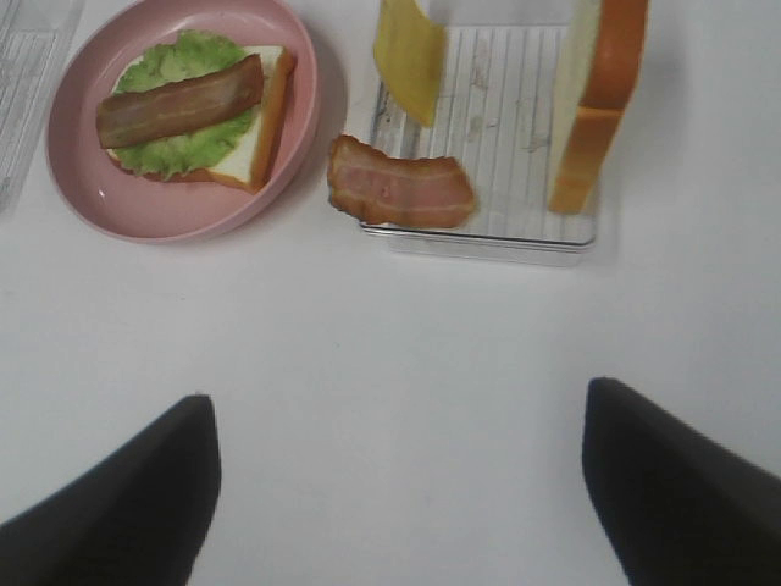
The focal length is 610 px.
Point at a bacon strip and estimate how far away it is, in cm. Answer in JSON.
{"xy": [175, 109], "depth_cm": 42.2}
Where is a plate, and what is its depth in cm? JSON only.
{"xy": [134, 208], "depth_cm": 43.2}
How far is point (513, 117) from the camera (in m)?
0.402
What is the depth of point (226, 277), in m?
0.410
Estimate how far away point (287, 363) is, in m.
0.382
